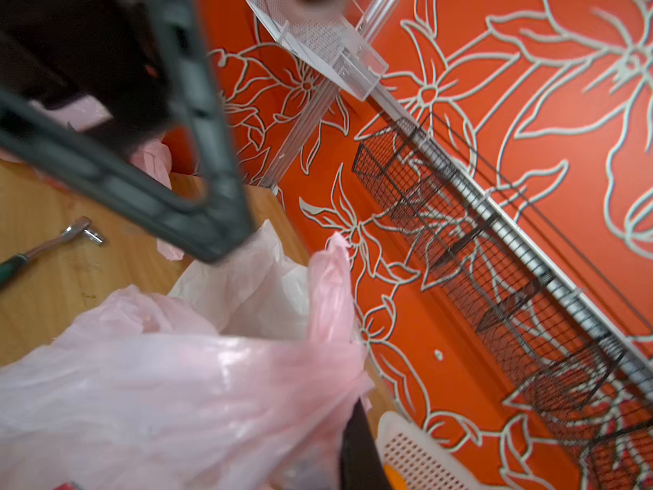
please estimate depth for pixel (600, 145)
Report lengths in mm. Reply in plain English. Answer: The distance between the lens and pixel (600, 145) is 397 mm.
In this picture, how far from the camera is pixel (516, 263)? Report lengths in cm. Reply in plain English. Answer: Pixel (516, 263) has a depth from the camera of 46.7 cm.
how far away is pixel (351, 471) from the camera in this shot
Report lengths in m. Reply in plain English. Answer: Measured from the camera, pixel (351, 471) is 0.061 m away.
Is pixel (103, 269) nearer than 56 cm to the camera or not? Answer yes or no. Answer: Yes
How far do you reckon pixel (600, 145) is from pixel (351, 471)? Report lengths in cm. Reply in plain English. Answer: The direct distance between pixel (600, 145) and pixel (351, 471) works out to 56.6 cm.
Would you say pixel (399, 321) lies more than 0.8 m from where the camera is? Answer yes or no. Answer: No
